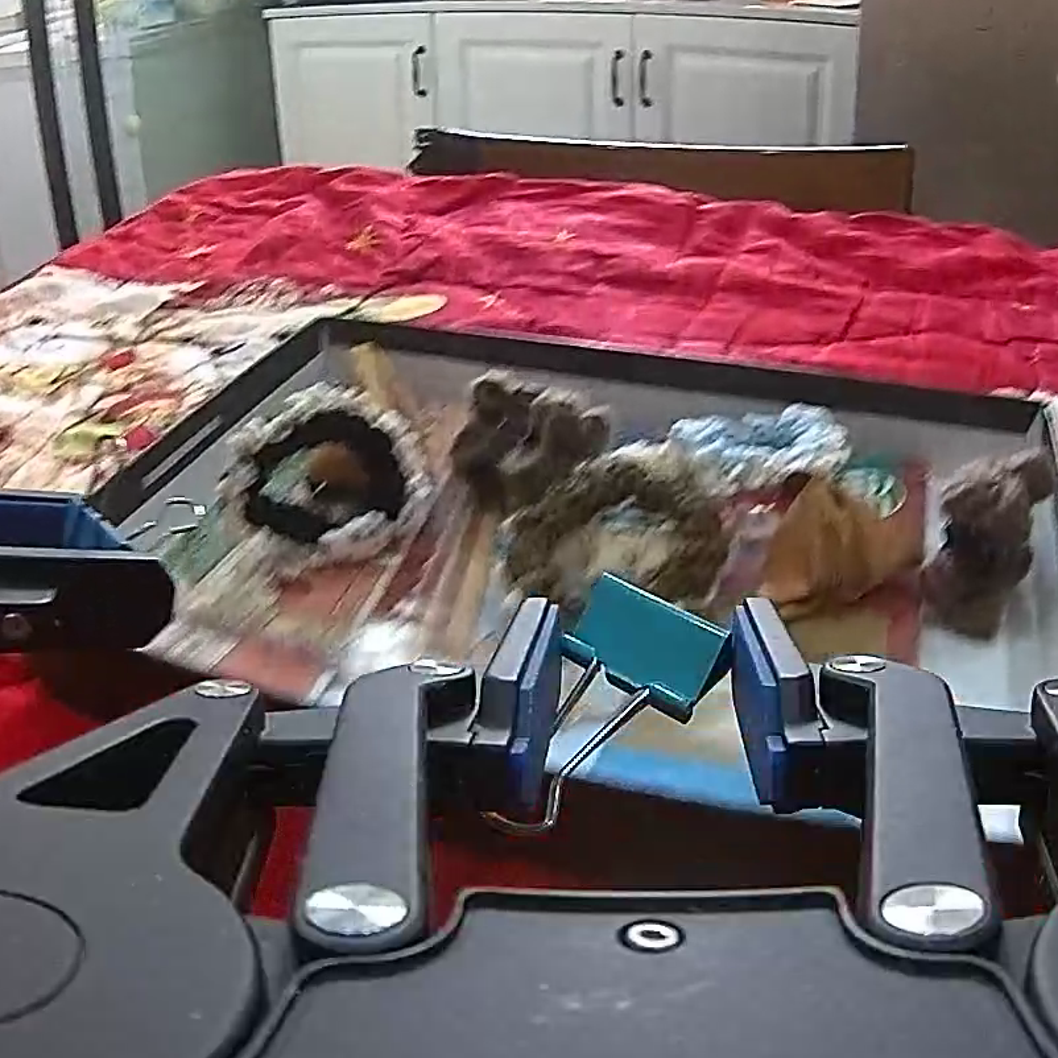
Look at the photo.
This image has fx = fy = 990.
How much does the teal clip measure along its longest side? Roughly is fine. 2 cm.
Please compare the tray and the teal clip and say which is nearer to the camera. The teal clip.
